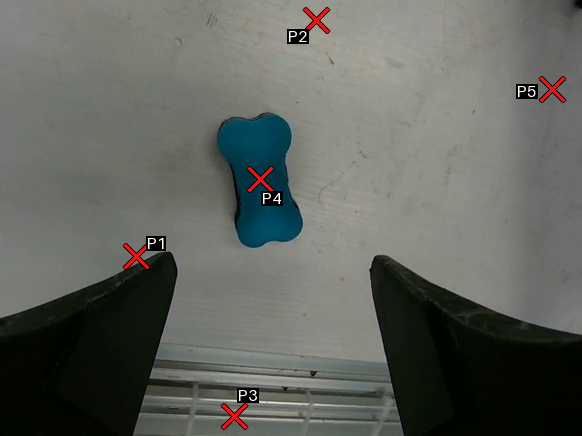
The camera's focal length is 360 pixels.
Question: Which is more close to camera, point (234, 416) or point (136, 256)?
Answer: point (136, 256)

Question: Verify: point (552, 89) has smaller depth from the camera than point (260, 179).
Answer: nope

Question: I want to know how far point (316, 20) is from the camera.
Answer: 188 mm

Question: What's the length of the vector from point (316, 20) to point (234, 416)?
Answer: 285 mm

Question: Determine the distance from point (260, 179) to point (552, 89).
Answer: 196 mm

